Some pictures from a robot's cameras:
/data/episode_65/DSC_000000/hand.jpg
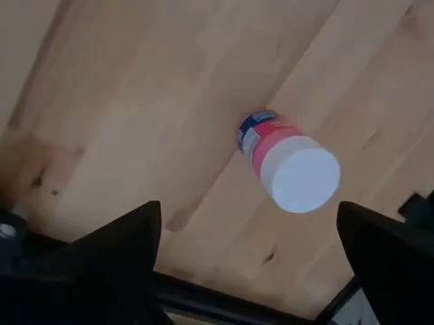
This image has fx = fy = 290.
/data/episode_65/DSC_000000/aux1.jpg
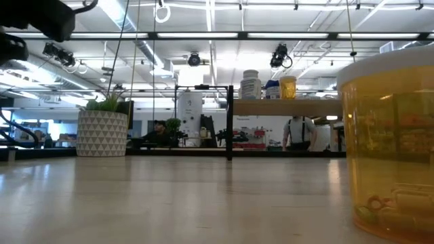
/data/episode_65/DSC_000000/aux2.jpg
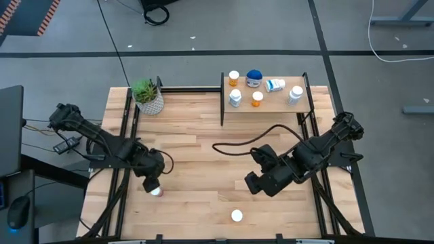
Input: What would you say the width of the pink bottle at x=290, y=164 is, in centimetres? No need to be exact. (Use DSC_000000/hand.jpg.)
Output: Around 4 centimetres
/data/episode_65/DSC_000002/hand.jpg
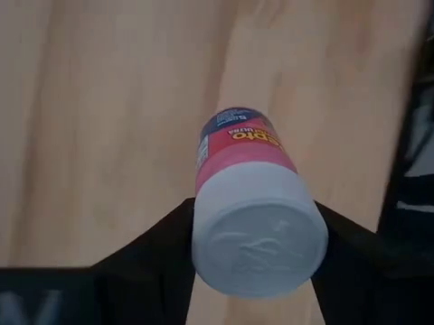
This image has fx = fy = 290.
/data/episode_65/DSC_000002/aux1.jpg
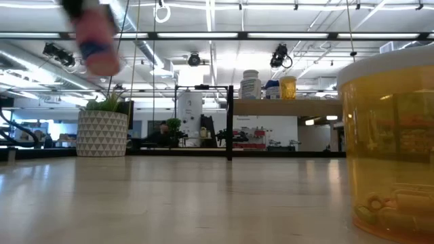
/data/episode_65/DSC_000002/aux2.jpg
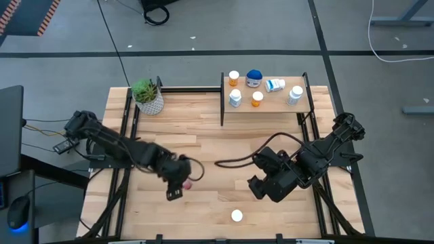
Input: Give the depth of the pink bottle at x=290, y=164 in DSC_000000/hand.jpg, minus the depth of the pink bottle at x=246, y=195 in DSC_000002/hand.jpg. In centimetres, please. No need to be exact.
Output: 7 centimetres
